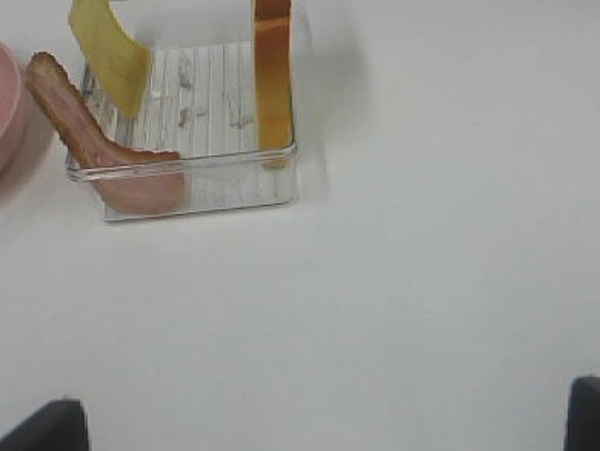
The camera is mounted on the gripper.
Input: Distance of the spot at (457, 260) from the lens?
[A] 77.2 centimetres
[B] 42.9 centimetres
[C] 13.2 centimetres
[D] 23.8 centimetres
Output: B
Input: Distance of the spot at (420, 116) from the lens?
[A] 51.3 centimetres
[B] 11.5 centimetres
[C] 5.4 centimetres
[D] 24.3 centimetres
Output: A
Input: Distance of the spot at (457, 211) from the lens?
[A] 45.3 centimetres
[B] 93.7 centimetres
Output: A
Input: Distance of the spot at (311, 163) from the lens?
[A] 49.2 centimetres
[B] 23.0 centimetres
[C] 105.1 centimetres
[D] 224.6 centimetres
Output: A
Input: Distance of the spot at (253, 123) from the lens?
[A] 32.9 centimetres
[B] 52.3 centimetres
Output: B
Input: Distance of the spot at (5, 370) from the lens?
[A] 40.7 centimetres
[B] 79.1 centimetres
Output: A
